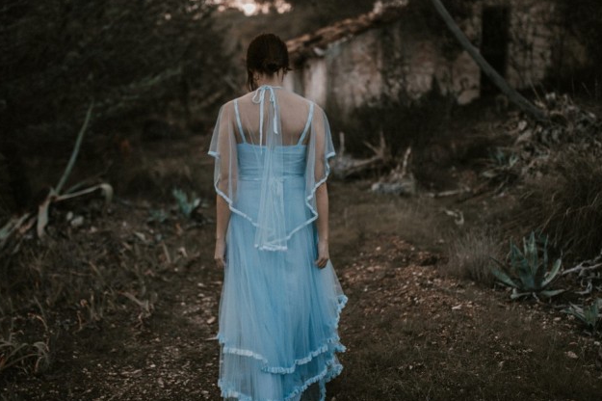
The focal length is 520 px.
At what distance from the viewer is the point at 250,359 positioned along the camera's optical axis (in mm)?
2813

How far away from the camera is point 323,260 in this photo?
299cm

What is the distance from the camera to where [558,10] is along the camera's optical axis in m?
10.1

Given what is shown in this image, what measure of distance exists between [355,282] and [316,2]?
7407mm

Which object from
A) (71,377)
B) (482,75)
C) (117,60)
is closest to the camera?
(71,377)

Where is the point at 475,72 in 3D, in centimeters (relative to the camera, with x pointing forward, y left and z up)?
(1309, -422, 310)

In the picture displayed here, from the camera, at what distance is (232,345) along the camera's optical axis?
9.29 feet

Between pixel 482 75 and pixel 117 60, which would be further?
pixel 482 75

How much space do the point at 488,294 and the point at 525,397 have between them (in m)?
1.51

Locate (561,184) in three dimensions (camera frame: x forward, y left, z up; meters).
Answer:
(5.41, -2.58, 0.16)

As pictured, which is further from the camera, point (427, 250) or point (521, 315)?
point (427, 250)

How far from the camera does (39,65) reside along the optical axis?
7122mm

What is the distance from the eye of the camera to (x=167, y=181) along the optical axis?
30.1 ft

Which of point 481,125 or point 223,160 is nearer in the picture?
point 223,160

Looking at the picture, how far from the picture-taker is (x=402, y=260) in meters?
5.51

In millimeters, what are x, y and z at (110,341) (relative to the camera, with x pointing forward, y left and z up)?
(4324, 1618, -1198)

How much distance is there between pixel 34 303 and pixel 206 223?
2.92 meters

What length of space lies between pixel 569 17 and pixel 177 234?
314 inches

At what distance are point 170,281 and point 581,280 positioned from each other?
12.7ft

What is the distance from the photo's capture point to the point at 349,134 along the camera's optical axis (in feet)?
34.8

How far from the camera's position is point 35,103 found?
7.20m

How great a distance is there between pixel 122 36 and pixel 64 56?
1653mm

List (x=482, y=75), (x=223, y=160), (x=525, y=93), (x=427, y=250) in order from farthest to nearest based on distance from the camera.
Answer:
(x=482, y=75)
(x=525, y=93)
(x=427, y=250)
(x=223, y=160)
